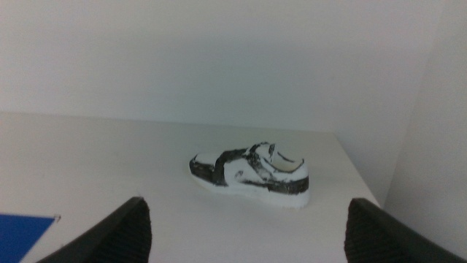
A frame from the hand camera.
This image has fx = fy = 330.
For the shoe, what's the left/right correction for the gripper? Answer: 1.7 centimetres to the right.
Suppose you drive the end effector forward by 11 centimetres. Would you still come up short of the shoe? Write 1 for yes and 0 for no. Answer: 1
